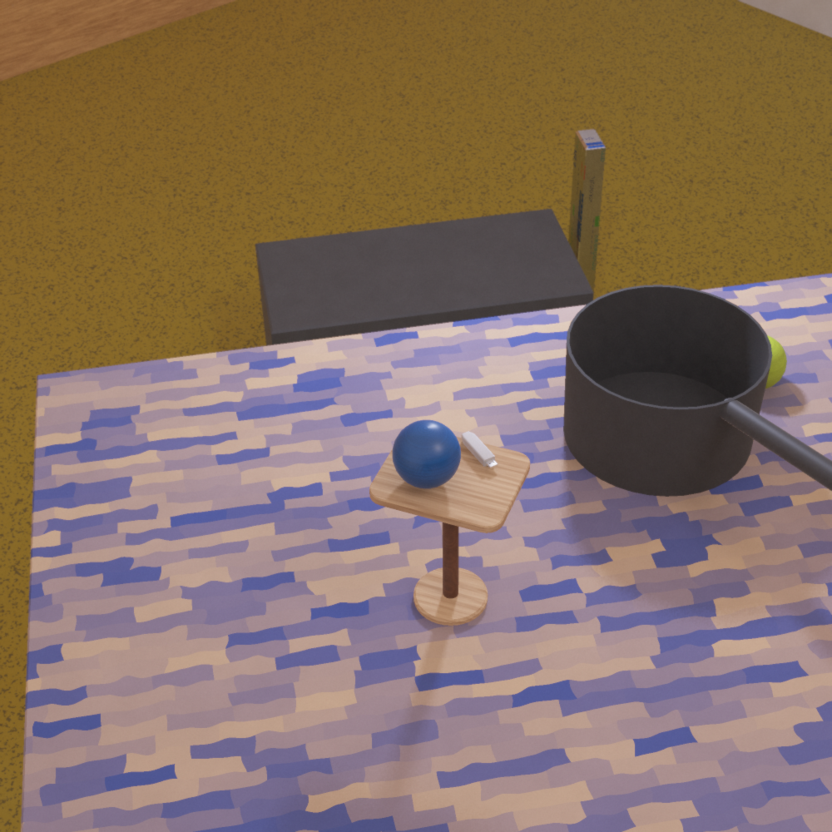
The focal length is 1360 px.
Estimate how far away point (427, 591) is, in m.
1.241
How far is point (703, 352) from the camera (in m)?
1.444
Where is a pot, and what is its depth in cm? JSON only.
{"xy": [677, 370], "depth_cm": 147.4}
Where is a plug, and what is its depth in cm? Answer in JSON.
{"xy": [478, 449], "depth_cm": 115.5}
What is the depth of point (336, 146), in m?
3.756
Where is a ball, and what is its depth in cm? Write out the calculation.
Pixel: (426, 453)
Edges: (395, 438), (457, 469)
Apparent span = sqrt((457 - 395)**2 + (469 - 438)**2) = 69 px
True span ~ 5.6 cm
Depth = focal length * true span / apparent span = 1360 * 5.6 / 69 = 110.4 cm
